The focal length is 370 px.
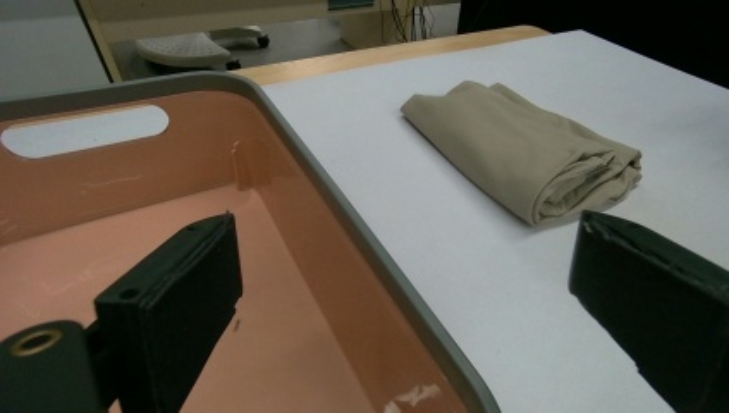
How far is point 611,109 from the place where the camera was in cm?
43.5

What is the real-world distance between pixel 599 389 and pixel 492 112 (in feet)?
0.736

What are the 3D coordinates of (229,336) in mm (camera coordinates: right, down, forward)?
(-74, 71, 204)

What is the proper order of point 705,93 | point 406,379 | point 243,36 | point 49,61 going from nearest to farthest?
1. point 406,379
2. point 705,93
3. point 49,61
4. point 243,36

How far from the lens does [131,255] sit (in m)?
0.237

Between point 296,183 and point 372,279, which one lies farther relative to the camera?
point 296,183

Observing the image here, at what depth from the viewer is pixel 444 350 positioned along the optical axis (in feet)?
0.375

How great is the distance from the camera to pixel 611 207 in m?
0.308

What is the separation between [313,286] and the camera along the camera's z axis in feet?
0.716

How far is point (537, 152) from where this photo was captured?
0.285 metres

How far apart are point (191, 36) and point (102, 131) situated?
64.87 inches

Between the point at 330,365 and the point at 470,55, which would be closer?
the point at 330,365

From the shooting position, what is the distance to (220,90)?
0.240 meters

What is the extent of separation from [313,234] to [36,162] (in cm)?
17.4

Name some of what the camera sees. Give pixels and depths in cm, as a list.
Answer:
- cloth (525, 150): 29.0 cm

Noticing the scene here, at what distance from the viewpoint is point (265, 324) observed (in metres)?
0.210

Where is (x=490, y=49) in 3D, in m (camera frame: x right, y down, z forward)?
(0.185, -0.232, 0.546)

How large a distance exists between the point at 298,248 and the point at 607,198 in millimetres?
251
